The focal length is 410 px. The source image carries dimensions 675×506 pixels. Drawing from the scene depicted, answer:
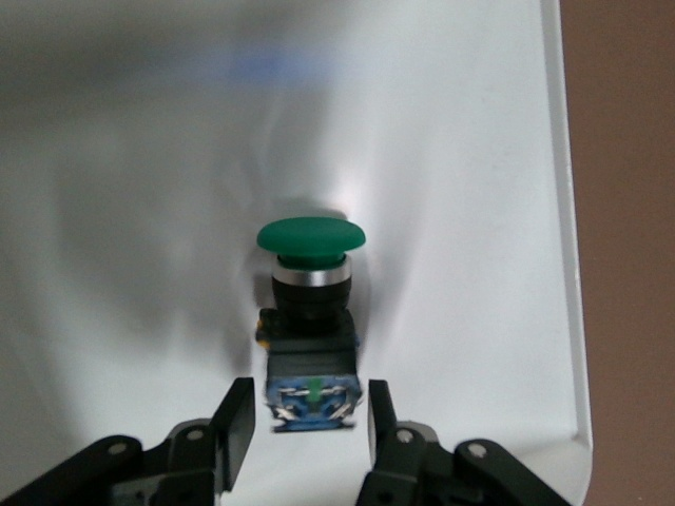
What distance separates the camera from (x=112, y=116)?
0.148 m

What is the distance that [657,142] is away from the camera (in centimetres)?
21.0

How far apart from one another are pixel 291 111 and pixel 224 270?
69 millimetres

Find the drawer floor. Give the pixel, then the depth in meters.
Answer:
(127, 211), 0.156 meters

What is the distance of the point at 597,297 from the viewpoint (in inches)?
9.33

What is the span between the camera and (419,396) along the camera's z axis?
0.645 feet

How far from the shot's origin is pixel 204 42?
14.7cm

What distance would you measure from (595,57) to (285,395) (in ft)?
0.671

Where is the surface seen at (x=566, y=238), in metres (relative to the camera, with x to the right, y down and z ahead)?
(0.106, -0.007, 0.190)

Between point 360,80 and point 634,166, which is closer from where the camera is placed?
point 360,80

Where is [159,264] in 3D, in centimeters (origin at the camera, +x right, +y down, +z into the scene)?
(-7.2, 0.4, 16.3)

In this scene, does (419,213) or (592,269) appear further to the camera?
(592,269)

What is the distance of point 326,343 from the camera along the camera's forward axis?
14.4 cm

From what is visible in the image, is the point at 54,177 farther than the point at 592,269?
No

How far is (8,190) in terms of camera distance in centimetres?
14.9

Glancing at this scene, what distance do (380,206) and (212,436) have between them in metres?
0.106

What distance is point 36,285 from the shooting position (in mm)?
158

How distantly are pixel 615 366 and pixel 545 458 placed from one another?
97mm
